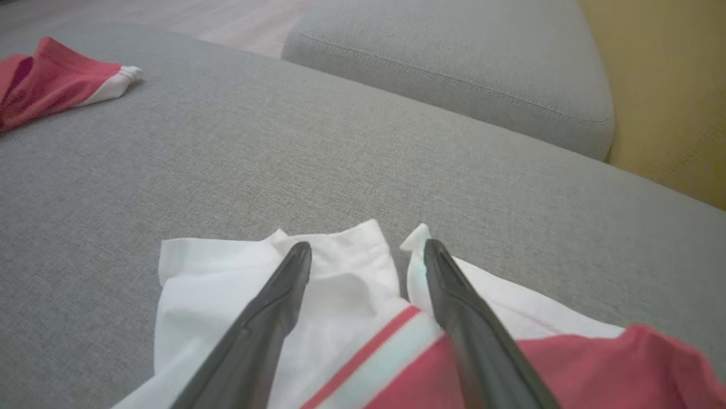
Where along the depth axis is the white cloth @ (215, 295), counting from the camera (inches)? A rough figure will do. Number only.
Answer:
5
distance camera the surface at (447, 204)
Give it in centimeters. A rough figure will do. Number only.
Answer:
19
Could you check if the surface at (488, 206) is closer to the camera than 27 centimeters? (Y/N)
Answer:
Y
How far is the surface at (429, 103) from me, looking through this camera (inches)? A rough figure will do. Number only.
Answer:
17
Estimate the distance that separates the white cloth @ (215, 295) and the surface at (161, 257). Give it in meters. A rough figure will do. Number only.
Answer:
0.04
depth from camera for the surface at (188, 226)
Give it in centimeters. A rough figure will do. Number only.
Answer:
16
